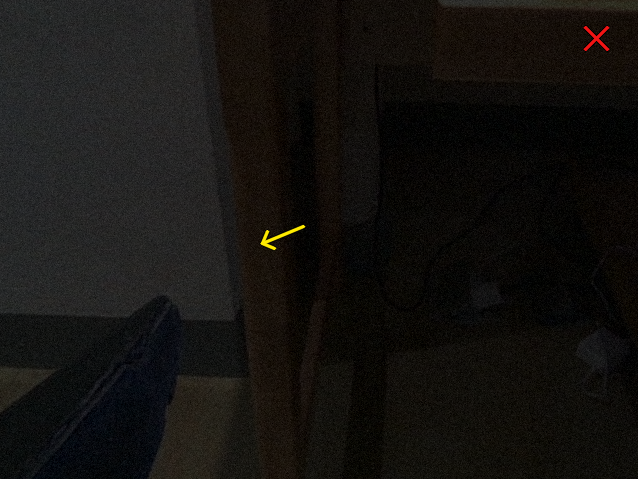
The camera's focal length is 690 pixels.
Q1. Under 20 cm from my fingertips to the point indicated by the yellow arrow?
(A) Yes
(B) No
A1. B

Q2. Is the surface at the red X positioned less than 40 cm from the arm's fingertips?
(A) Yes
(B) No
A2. A

